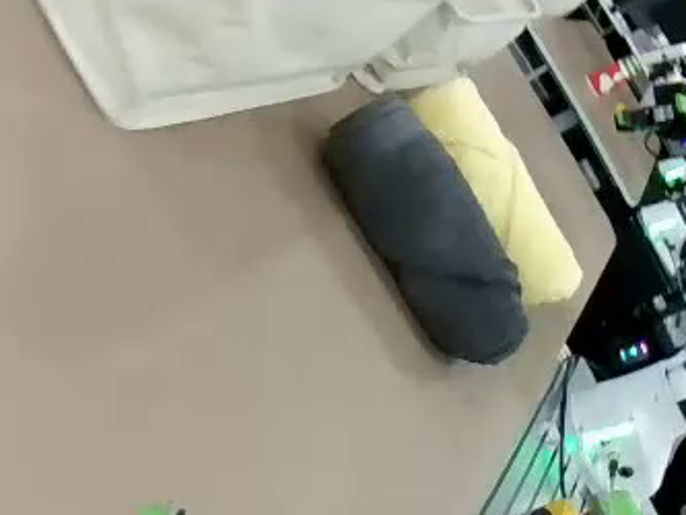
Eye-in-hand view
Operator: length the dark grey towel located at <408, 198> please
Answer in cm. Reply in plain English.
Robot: Taking its longest dimension, the dark grey towel located at <408, 198> measures about 20.4 centimeters.
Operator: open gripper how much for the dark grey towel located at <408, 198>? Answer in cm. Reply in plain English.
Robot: The real-world width of the dark grey towel located at <408, 198> is close to 7.9 centimeters.
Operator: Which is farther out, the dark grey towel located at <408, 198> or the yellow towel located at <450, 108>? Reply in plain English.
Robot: Between the dark grey towel located at <408, 198> and the yellow towel located at <450, 108>, the greater distance from the camera belongs to the yellow towel.
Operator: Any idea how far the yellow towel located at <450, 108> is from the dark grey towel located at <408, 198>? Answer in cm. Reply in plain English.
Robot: As the crow flies, the yellow towel located at <450, 108> to the dark grey towel located at <408, 198> is 17.7 centimeters.
